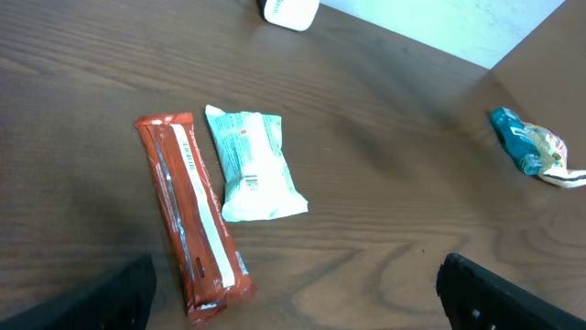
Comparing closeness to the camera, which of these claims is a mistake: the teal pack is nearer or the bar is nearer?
The teal pack is nearer

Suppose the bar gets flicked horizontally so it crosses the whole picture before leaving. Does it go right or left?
Right

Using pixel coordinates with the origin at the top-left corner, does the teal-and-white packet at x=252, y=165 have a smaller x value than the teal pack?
Yes

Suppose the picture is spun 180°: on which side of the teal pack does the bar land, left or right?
Right

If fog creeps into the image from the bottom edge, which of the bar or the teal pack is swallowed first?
The bar

